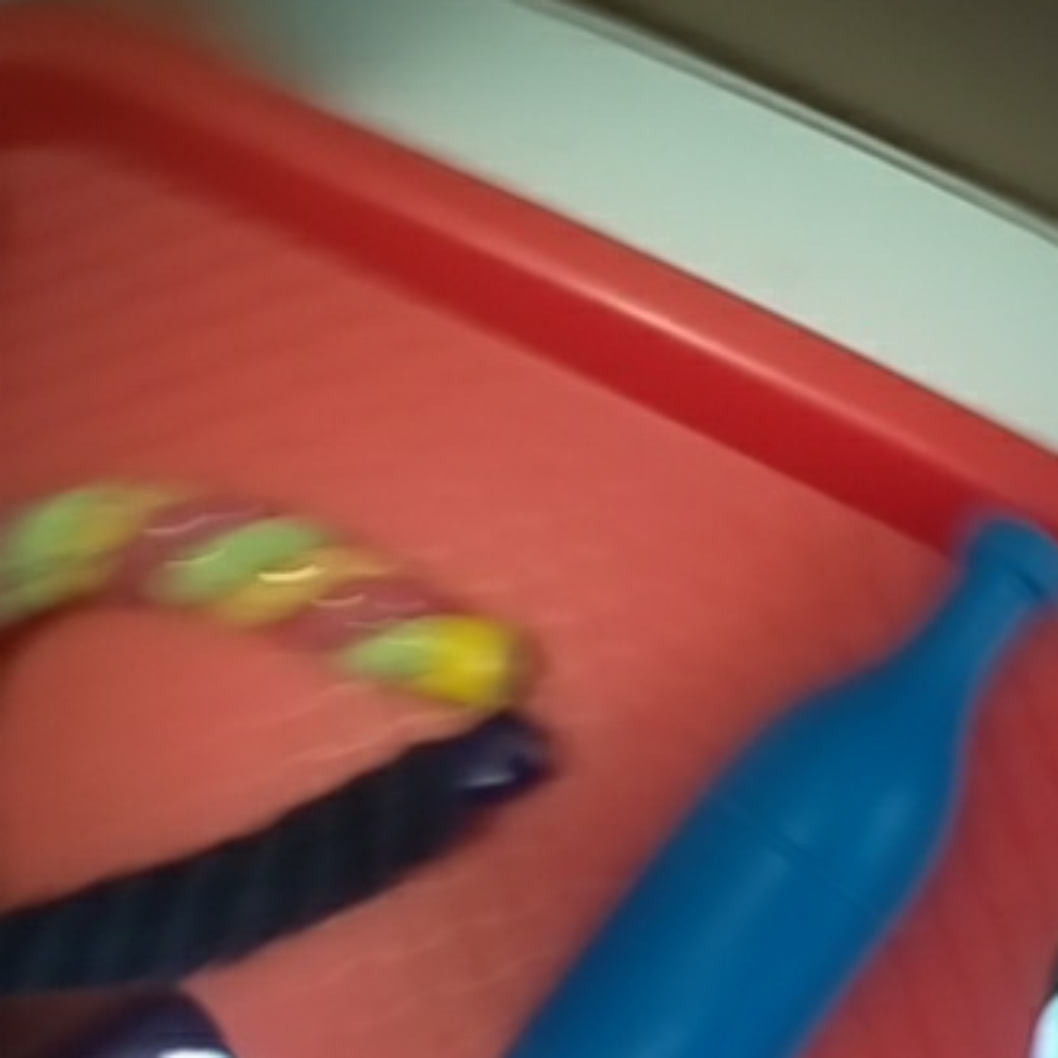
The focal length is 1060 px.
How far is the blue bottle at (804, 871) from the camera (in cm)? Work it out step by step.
Actual size ≈ 3.0 cm
Endpoints: (703, 795), (885, 932)
Apparent size = √((885 − 703)² + (932 − 795)²) = 228 px
Distance = focal length × actual size ÷ apparent size = 1060 × 3.0 ÷ 228 = 13.9 cm
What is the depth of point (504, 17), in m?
0.163
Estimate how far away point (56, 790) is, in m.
0.157
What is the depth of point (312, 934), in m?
0.159
